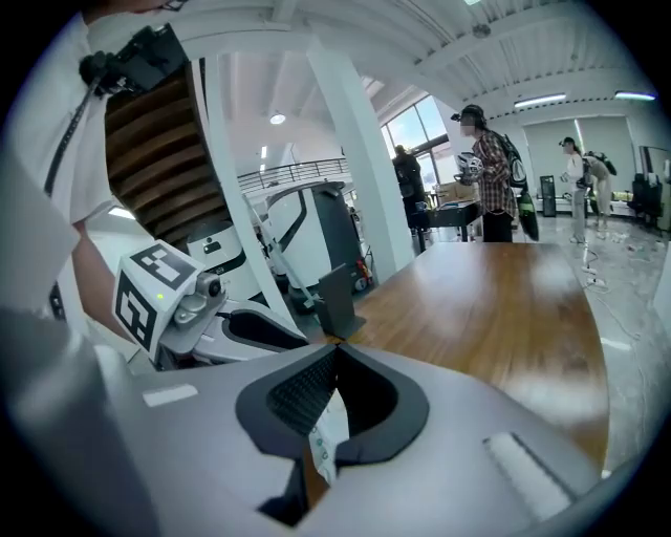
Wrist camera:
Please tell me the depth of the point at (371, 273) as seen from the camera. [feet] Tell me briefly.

Roughly 5.3 feet from the viewpoint.

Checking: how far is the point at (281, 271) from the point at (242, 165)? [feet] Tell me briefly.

Just about 18.9 feet.

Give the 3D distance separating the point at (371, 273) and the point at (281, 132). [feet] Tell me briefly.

I'd say 22.9 feet.

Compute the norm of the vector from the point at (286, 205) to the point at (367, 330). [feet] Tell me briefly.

Close to 3.7 feet.

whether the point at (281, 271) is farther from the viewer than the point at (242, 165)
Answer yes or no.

no

